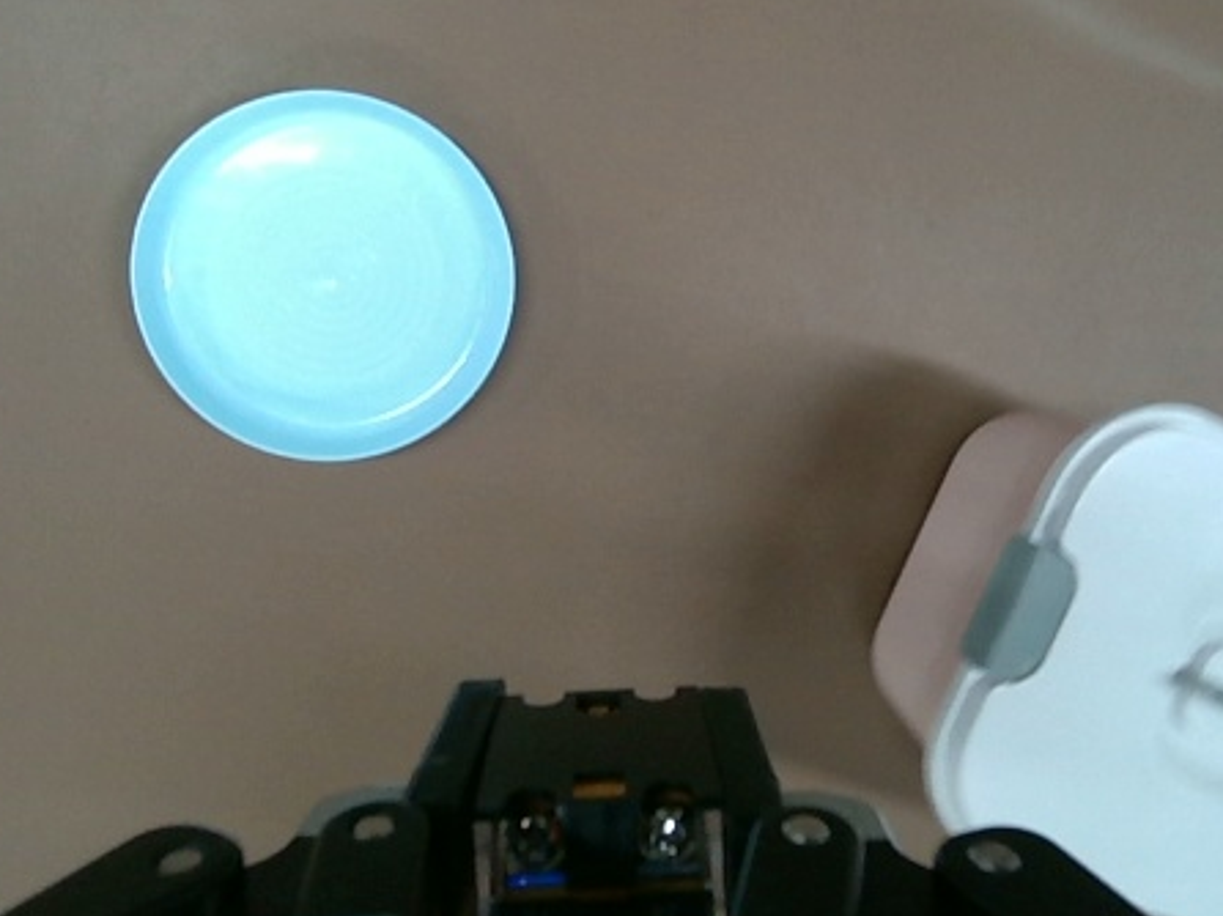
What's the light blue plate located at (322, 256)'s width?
185 mm
